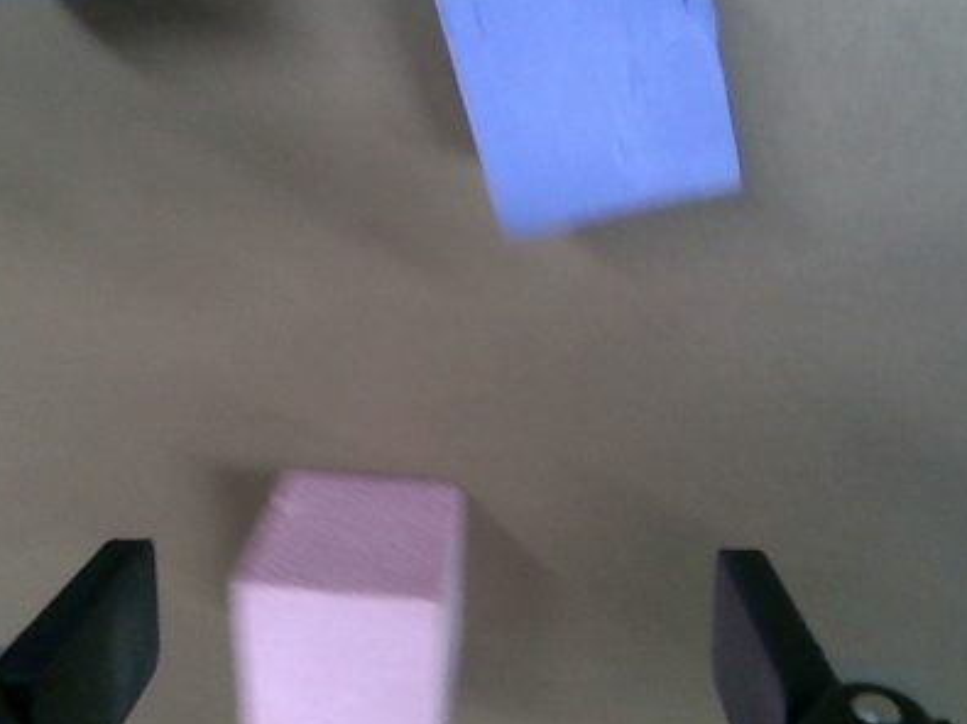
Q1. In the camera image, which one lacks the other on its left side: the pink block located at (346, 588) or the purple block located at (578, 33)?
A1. The pink block.

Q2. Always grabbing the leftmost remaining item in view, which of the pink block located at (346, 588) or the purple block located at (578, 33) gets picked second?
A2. The purple block.

